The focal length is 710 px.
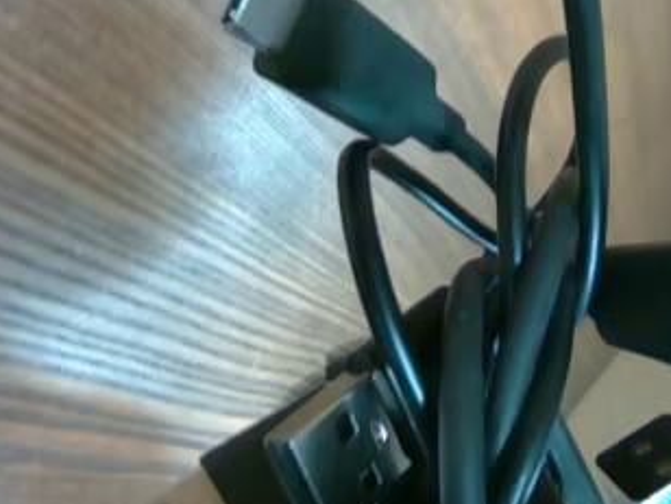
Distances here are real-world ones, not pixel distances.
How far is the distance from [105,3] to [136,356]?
15.7 cm

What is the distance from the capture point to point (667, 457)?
0.870 ft

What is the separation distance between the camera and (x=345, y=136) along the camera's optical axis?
0.327m

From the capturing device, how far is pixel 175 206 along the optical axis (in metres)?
0.293

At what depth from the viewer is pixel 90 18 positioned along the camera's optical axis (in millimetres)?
229

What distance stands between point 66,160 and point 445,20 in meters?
0.171

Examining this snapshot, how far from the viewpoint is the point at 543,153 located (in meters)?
0.448

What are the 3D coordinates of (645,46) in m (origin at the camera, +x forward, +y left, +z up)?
(0.456, -0.215, 0.143)

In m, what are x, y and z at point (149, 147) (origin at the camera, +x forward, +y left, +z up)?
(0.268, 0.064, 0.038)

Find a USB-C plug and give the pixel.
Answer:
[279, 12]

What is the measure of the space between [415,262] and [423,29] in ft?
0.508

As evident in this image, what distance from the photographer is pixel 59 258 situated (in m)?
0.275

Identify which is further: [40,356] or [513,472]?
[40,356]

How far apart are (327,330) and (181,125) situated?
0.174m

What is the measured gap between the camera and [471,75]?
35.7 centimetres

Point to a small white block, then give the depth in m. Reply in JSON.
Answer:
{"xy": [665, 472], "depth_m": 0.258}

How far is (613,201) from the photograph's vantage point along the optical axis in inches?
22.56

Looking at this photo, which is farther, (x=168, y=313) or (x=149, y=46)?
(x=168, y=313)

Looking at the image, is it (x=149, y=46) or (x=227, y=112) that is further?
(x=227, y=112)
